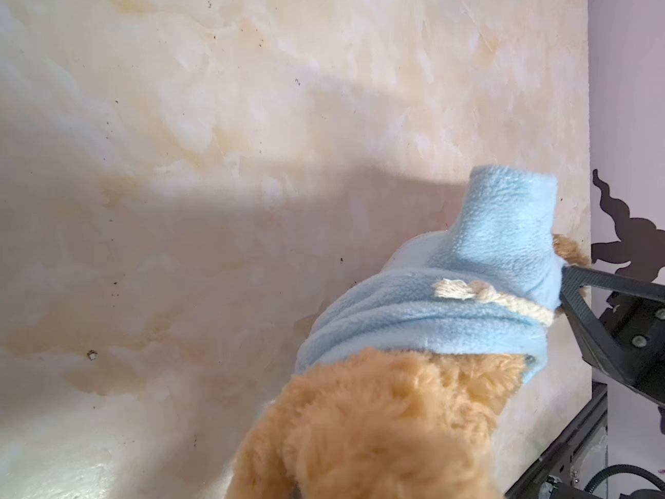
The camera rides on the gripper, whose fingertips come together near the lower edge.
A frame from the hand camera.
<question>Please check if the fingers are aligned to the cream drawstring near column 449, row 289 within 40 millimetres. Write 1 for yes and 0 for no.</question>
<answer>0</answer>
<question>Is the cream drawstring still farther away than 30 millimetres along the line the tool tip is pointing? Write 1 for yes and 0 for no.</question>
<answer>1</answer>
